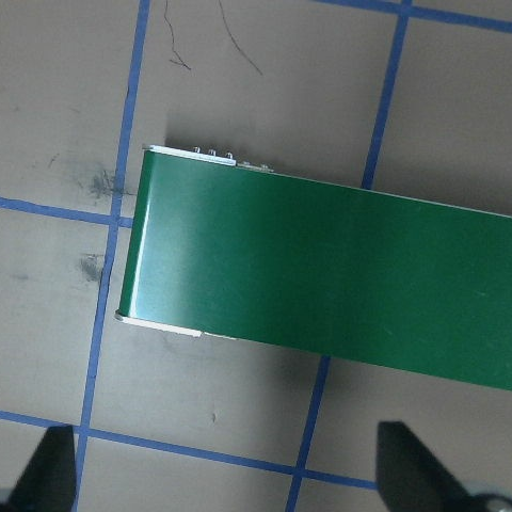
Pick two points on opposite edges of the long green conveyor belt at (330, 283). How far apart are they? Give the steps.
Real span ≈ 14.4 cm
Edges: (318, 352), (347, 188)
Span in the image = √((347 - 318)² + (352 - 188)²) = 167 px
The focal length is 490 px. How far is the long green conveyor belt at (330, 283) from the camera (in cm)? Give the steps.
Depth = focal length × real span / span in the image = 490 × 14.4 / 167 = 42.3 cm
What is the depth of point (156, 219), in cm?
43.0
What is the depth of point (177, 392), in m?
0.529
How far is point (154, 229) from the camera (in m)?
0.432
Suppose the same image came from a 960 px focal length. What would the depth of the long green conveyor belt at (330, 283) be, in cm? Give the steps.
Depth = focal length × real span / span in the image = 960 × 14.4 / 167 = 82.8 cm
